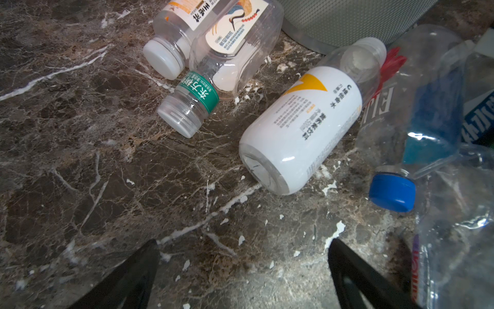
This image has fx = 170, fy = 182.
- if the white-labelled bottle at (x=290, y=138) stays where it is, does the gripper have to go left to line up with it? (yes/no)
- No
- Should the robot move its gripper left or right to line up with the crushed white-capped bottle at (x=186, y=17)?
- Left
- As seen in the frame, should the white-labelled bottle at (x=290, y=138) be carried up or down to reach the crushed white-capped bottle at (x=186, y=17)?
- Up
